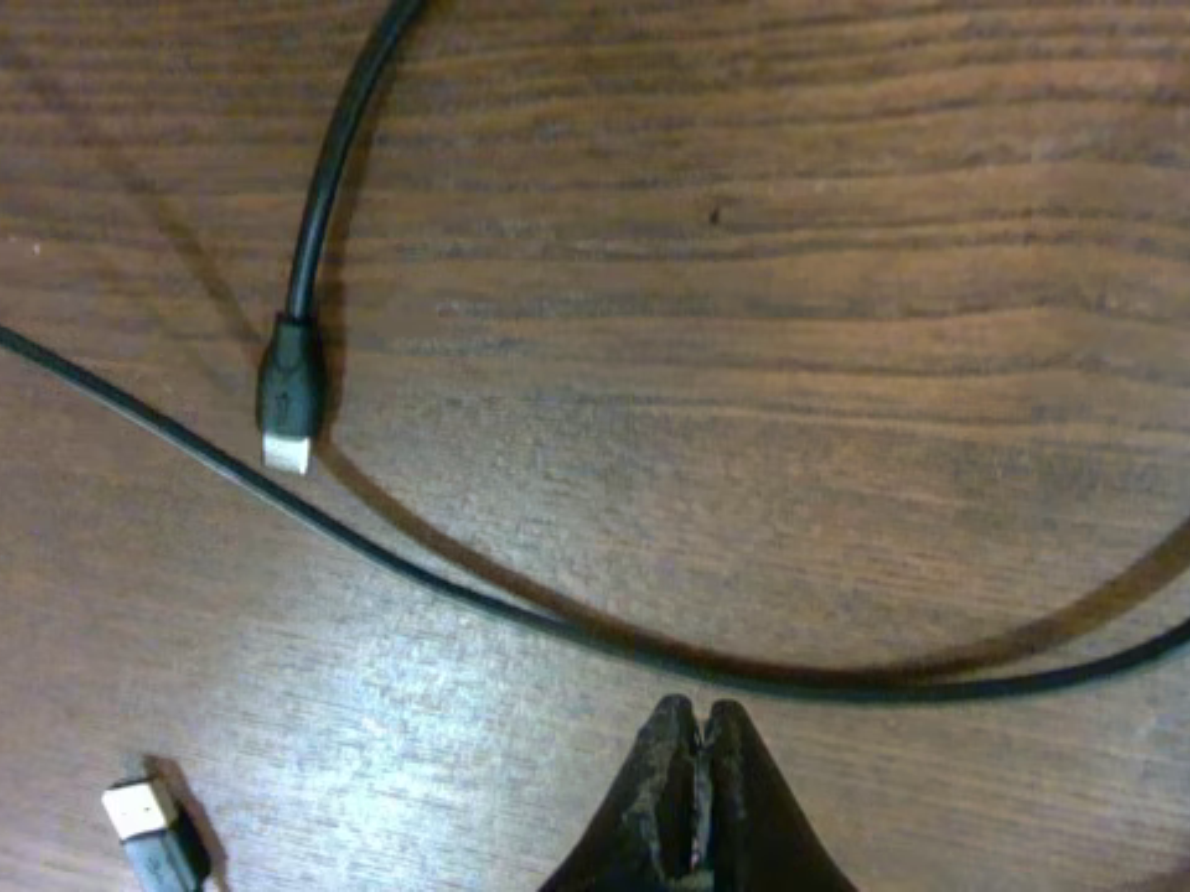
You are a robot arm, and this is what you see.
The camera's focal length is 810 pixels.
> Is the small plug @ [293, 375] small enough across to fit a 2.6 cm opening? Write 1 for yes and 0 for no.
1
